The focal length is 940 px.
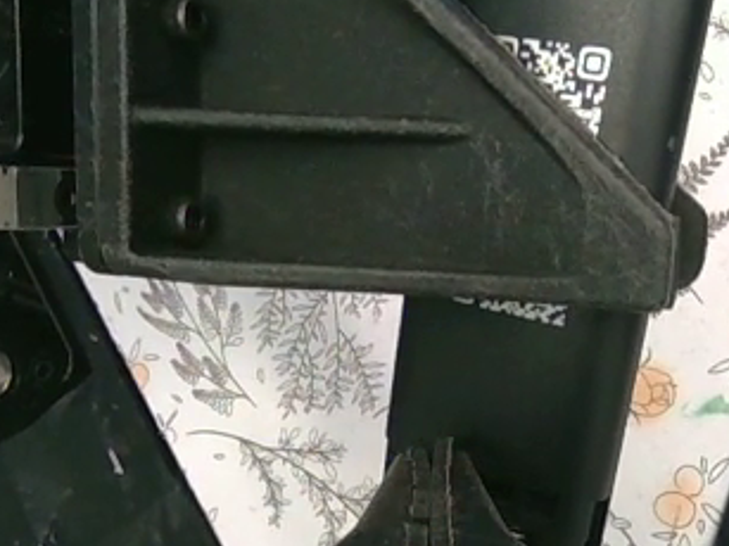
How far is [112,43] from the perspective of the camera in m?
0.137

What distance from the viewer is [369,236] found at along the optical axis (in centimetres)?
14.0

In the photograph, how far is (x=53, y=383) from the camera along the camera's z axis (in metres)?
0.382

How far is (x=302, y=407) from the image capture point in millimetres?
339

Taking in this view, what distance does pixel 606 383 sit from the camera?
0.137 m

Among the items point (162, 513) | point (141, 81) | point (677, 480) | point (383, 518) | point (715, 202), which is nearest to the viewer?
point (383, 518)

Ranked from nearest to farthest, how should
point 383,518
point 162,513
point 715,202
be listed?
point 383,518 → point 715,202 → point 162,513

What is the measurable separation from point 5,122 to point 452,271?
0.069 meters

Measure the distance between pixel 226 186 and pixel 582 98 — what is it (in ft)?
0.184

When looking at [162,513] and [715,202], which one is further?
[162,513]

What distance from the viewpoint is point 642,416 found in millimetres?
291

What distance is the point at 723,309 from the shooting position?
0.955 feet

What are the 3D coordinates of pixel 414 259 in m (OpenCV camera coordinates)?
(0.007, -0.002, 0.138)

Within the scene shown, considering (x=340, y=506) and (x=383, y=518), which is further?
(x=340, y=506)

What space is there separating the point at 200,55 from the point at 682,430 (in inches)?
8.01

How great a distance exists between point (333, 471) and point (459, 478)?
0.205 metres

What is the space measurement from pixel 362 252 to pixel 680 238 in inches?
1.84

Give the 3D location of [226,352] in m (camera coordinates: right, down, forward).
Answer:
(-0.052, 0.031, 0.358)

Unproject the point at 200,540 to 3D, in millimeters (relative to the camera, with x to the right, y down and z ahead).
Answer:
(-60, 98, 342)

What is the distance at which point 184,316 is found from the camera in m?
0.370

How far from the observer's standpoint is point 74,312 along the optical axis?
395 mm

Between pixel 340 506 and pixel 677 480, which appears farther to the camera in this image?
pixel 340 506

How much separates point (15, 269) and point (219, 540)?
5.92 inches
